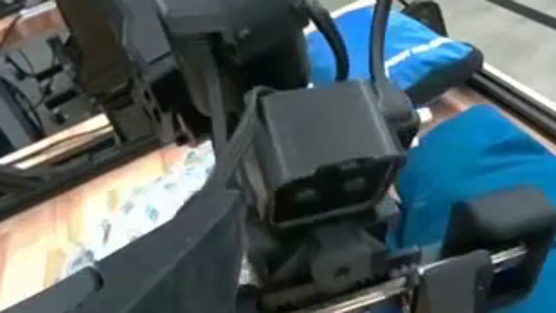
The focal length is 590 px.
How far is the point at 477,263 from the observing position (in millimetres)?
213

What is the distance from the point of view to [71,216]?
2.377 feet

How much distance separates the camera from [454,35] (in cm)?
262.7

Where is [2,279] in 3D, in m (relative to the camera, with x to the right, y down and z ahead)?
(-0.284, 0.128, 0.670)

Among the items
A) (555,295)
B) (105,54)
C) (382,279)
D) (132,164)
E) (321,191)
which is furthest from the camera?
(132,164)

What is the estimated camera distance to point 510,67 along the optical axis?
224.4cm

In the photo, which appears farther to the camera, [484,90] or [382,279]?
[484,90]

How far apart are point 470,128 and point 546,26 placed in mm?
2253

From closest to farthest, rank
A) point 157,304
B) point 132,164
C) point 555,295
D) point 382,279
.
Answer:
point 157,304
point 382,279
point 555,295
point 132,164

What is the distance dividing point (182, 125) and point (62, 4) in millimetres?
322

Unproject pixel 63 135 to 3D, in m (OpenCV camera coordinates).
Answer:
(-0.297, -0.031, 0.880)

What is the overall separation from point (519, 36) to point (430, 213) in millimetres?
2293

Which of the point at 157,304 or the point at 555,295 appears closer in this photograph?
the point at 157,304

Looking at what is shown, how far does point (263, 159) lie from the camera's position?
19.9cm

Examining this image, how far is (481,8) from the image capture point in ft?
9.021

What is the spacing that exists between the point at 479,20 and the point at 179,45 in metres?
2.664

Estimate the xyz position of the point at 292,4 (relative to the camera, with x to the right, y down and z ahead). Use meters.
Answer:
(0.006, -0.060, 0.232)

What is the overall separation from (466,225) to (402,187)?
24.1cm

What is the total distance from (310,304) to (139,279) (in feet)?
0.523

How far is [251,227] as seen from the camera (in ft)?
0.759

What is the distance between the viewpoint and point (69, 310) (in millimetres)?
70

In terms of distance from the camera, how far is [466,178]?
405 millimetres

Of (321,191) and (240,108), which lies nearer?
(321,191)
